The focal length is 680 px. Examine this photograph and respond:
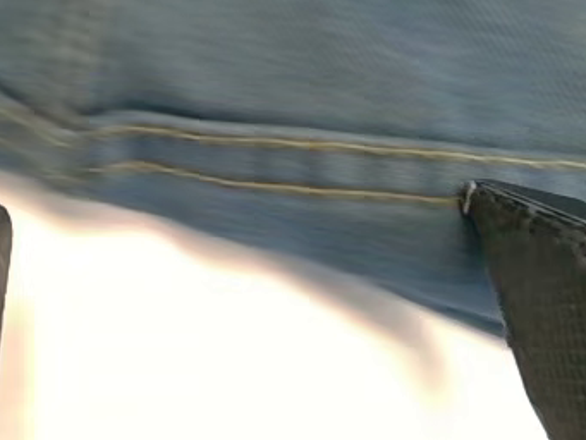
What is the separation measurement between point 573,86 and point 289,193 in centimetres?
5.3

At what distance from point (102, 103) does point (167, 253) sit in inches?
1.18

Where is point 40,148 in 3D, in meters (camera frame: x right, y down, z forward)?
(-0.045, -0.013, 0.116)

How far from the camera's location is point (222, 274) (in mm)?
123

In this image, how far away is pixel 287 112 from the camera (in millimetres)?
114

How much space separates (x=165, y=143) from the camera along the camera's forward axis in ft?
0.375

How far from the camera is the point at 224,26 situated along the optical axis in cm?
11.6

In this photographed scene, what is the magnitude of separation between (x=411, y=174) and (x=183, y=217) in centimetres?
4.0

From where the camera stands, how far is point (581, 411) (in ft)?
0.269

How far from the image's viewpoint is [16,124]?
4.51 inches

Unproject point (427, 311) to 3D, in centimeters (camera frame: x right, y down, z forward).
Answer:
(2.2, 1.5, 12.0)

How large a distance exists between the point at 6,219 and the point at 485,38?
0.284 ft

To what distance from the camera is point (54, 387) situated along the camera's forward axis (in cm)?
12.0

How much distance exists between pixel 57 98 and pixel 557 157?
3.38 inches

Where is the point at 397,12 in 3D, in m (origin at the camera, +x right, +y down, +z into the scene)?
(0.018, -0.037, 0.120)

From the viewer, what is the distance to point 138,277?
12.3 centimetres

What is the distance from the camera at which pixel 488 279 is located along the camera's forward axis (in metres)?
0.114

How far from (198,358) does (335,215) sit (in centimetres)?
3.5
